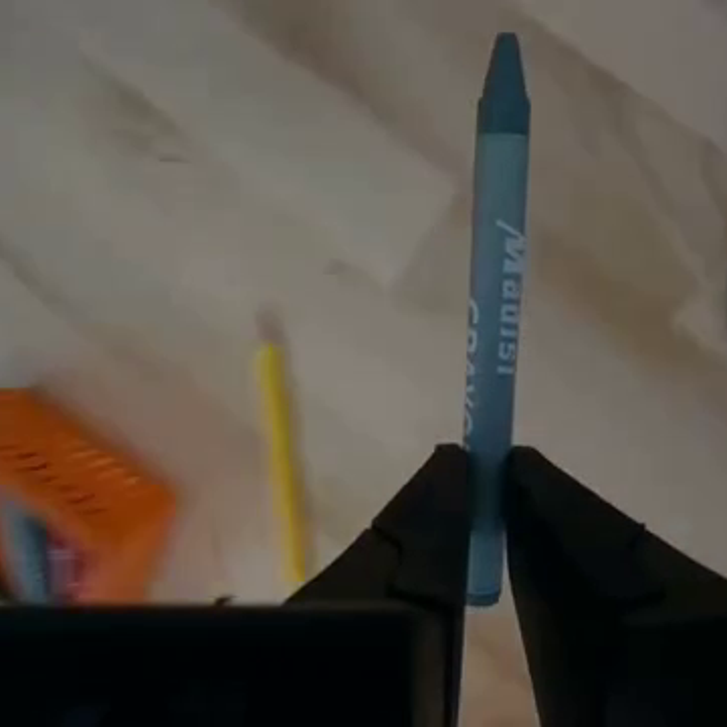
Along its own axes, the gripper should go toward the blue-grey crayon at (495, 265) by 0.1 cm left and 3.6 cm up.
